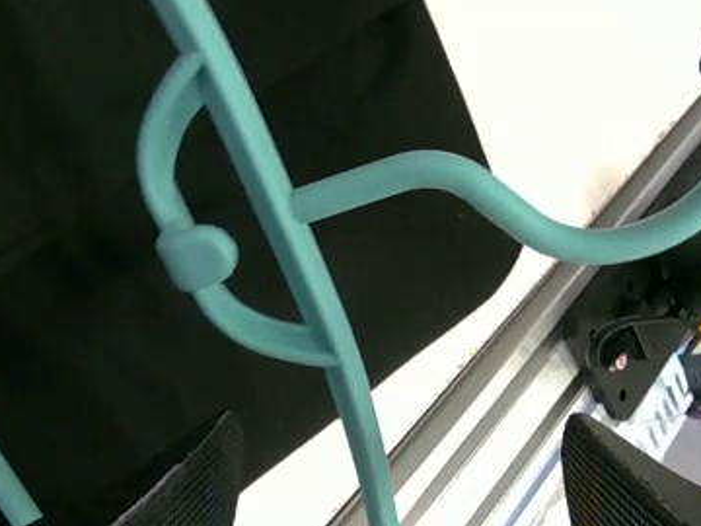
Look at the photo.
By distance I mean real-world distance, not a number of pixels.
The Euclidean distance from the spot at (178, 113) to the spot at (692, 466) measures 15.9 inches.
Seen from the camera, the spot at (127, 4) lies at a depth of 8.6 inches.
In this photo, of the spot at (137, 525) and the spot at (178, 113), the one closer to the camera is the spot at (137, 525).
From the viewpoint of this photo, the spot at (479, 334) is 13.2 inches away.
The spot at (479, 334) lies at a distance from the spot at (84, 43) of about 7.8 inches.
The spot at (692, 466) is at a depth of 17.0 inches.
